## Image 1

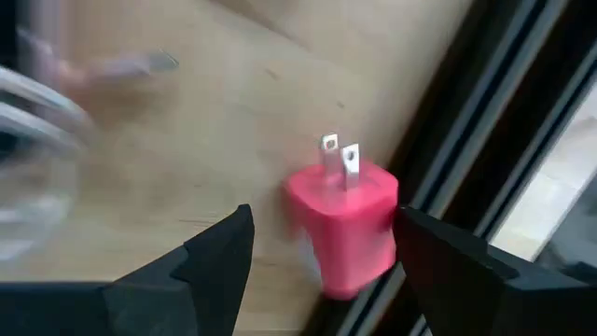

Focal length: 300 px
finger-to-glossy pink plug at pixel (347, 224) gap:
0.012 m
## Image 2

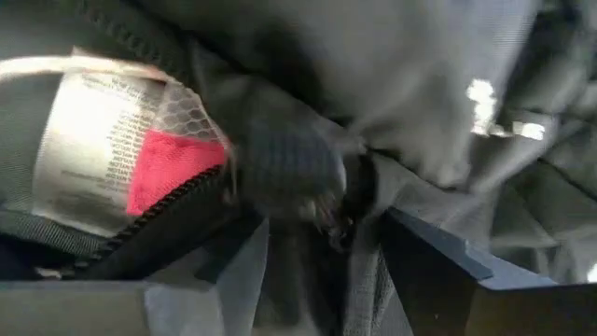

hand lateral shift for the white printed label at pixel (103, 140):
Left: 0.074 m
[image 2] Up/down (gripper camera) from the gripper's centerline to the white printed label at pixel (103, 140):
Up
